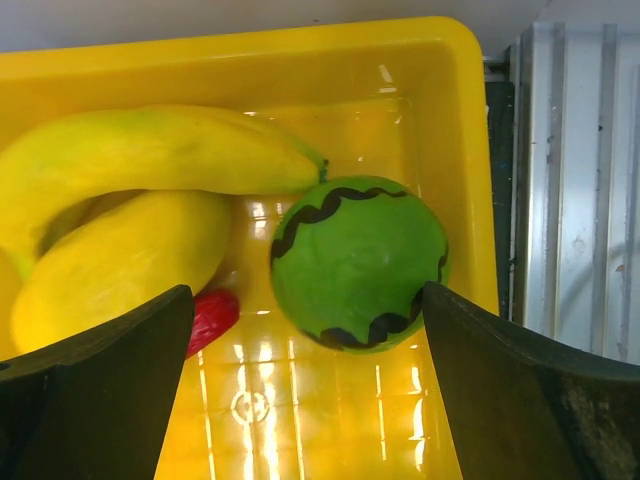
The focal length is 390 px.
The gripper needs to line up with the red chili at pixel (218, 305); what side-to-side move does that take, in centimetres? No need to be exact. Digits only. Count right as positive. -5
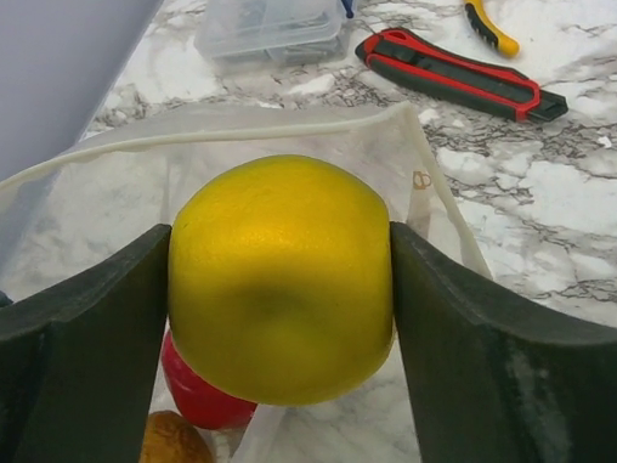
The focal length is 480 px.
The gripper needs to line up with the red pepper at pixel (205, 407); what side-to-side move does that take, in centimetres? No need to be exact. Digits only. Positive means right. -5
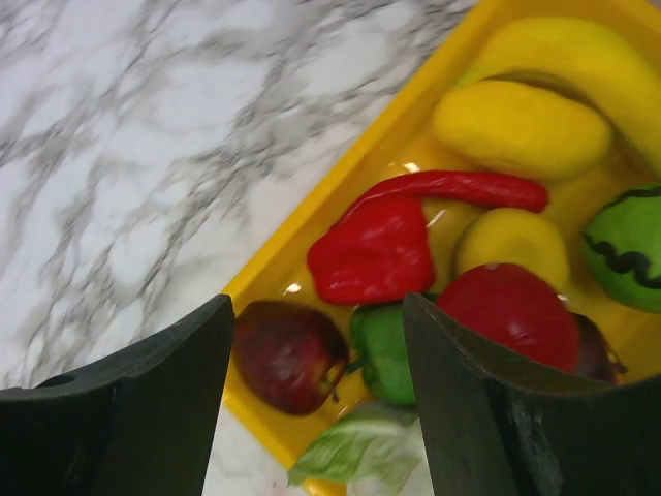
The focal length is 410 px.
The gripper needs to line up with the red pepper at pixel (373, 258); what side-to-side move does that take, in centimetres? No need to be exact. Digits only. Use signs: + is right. 3
